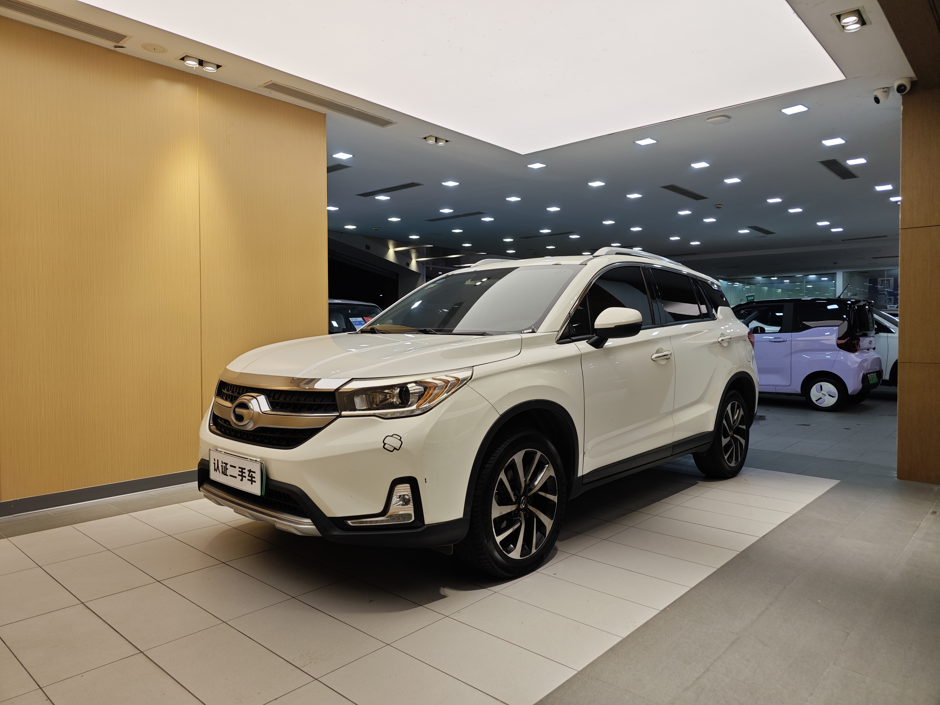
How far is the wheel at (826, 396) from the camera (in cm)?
889.5
